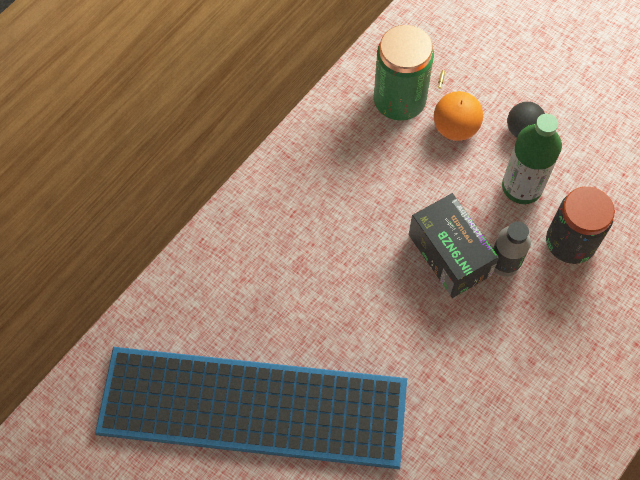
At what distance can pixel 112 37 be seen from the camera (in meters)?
1.479

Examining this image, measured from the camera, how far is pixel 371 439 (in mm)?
1362

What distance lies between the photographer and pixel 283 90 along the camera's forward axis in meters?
2.147

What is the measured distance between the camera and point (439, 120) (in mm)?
1532

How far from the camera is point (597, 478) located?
53.27 inches

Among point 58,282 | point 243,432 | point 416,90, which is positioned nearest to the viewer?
point 243,432

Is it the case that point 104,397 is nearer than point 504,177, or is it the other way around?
point 104,397

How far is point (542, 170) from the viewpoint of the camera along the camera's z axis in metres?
1.425

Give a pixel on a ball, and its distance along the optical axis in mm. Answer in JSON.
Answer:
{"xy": [523, 116], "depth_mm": 1524}

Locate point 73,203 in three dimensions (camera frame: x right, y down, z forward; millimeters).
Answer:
(-427, -63, 1678)

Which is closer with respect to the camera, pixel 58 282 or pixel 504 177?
pixel 504 177

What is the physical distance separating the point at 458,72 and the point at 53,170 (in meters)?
0.687

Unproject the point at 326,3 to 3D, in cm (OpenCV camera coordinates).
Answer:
(1.4, -50.3, 206.2)

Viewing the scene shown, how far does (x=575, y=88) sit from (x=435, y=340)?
0.507 meters

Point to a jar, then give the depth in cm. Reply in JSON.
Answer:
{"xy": [403, 72], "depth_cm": 146.4}

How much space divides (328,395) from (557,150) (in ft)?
1.588

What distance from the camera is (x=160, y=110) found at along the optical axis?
68.45 inches

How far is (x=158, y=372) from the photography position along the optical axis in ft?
4.607

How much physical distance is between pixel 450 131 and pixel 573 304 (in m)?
0.328
